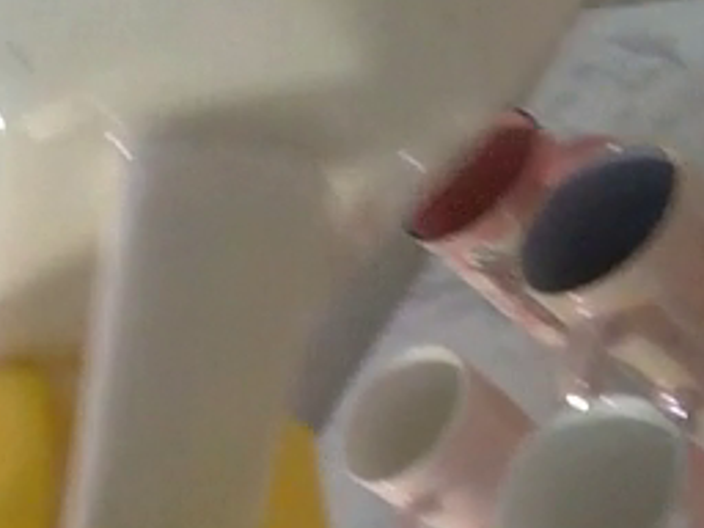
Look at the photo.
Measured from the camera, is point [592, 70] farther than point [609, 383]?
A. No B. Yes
B
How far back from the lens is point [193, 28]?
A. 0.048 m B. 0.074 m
B
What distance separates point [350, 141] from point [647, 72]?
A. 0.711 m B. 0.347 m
A
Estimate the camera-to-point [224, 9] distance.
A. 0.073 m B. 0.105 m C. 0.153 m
A
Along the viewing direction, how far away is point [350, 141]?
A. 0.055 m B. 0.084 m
B
